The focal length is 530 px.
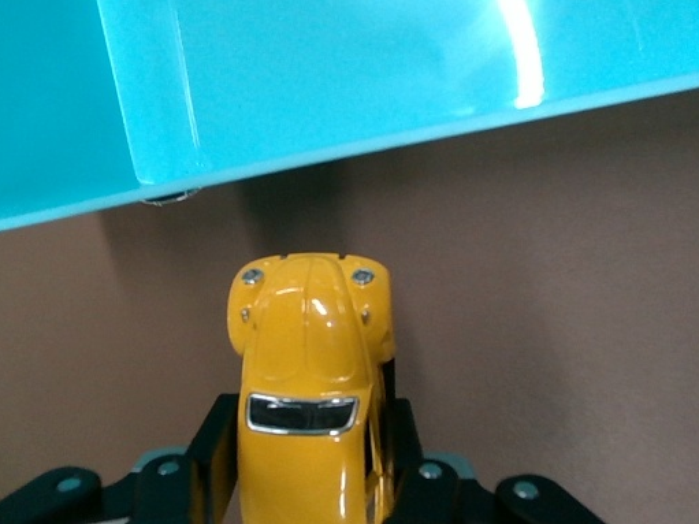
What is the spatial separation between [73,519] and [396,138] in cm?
12.0

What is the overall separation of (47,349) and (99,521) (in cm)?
24.8

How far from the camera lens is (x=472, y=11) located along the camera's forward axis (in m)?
0.23

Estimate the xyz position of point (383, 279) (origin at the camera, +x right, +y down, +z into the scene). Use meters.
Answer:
(0.010, 0.005, 0.149)

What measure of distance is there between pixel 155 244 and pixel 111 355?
74mm

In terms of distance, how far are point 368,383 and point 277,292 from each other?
0.03 meters

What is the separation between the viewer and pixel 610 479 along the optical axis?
0.842 feet

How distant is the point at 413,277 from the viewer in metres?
0.26

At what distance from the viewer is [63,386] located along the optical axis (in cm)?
31.9

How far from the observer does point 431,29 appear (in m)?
0.24

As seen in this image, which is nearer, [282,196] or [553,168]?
[553,168]

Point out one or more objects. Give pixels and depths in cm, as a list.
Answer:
- car (309, 416): 13.4 cm

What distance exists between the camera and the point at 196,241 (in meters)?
0.28

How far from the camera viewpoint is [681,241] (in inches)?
9.11

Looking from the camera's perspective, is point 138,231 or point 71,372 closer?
point 138,231

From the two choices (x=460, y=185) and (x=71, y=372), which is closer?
(x=460, y=185)

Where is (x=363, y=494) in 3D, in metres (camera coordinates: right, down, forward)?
(0.004, 0.060, 0.137)

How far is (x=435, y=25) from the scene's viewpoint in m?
0.24
